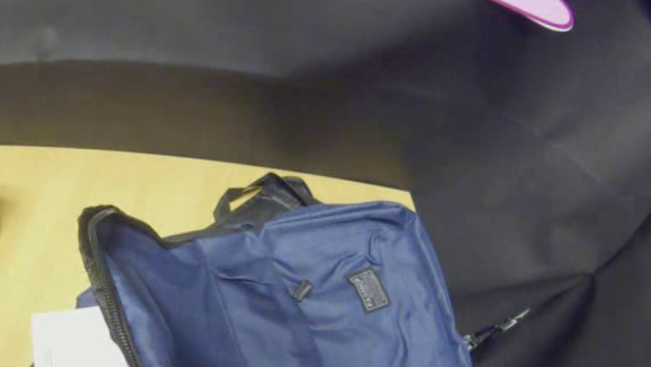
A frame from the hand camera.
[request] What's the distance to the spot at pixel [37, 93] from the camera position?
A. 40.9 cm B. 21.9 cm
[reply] A
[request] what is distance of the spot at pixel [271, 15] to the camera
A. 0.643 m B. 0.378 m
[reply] B
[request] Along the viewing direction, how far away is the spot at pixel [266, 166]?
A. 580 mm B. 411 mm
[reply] A
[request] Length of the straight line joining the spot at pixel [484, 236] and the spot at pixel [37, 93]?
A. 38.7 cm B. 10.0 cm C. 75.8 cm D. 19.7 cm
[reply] C
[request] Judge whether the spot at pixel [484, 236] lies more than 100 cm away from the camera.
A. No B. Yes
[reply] A
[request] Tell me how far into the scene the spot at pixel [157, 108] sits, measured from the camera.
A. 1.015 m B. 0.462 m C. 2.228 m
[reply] B
